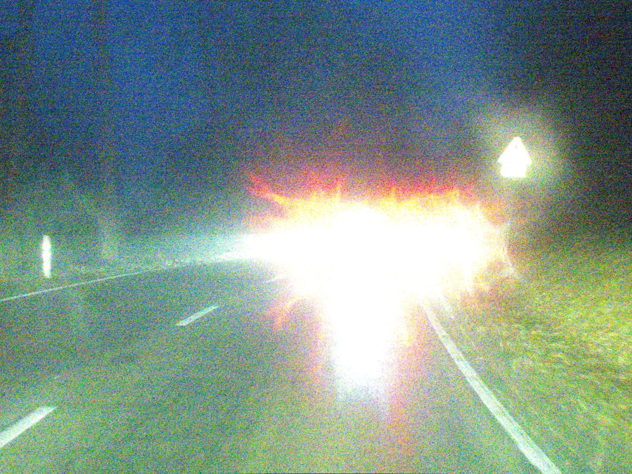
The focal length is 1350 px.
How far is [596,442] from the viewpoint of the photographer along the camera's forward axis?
8.32 meters

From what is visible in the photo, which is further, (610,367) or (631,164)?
(631,164)

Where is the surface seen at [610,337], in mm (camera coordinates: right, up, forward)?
(3105, -1050, 14252)

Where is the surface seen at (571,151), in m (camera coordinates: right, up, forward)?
(6.48, 2.16, 34.25)

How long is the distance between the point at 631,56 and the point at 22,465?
1108 inches

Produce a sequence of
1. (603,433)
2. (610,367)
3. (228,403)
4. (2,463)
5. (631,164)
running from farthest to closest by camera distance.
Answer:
(631,164)
(610,367)
(228,403)
(603,433)
(2,463)

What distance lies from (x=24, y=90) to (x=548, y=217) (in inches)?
671

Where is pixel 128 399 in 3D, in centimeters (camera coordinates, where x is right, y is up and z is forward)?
(-152, -130, 1094)

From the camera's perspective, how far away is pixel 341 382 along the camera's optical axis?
1224 cm

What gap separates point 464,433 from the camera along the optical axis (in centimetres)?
964

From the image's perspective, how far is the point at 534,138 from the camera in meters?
34.4

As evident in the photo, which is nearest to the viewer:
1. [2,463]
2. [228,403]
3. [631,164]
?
[2,463]

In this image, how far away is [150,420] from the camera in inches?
393

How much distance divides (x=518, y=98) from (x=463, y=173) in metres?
2.33

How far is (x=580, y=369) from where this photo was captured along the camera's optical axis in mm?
12285

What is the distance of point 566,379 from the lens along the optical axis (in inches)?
444

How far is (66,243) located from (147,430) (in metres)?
18.9

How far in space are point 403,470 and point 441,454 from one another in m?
0.57

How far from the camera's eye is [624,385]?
37.2 ft

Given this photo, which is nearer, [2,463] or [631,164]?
[2,463]

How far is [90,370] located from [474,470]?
220 inches

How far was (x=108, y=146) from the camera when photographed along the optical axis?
4885 cm
